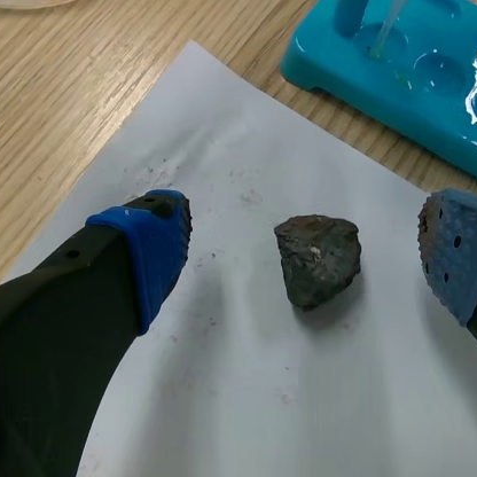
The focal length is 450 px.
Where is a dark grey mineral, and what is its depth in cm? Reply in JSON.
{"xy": [318, 258], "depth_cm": 12.4}
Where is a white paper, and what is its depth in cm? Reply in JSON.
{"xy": [239, 386], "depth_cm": 12.3}
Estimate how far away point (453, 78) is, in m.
0.143
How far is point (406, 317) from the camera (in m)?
0.130
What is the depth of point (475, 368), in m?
0.126
